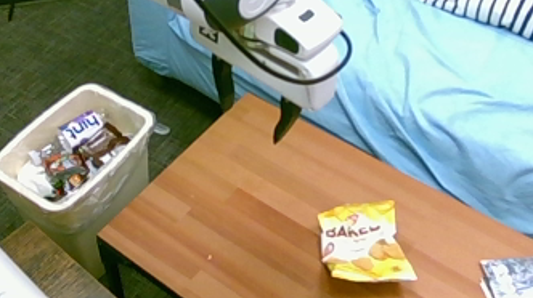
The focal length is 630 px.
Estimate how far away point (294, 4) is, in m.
0.660
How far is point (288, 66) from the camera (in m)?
0.699
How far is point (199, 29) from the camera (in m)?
0.778
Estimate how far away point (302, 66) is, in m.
0.676
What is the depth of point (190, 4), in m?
0.567
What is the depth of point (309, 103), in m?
0.703
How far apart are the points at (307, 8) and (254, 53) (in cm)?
8.9
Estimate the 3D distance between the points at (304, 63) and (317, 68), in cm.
1.4
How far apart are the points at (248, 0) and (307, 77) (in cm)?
15.0
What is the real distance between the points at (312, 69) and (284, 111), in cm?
10.2
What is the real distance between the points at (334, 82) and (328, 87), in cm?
1.3
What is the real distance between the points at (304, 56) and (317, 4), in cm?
6.4
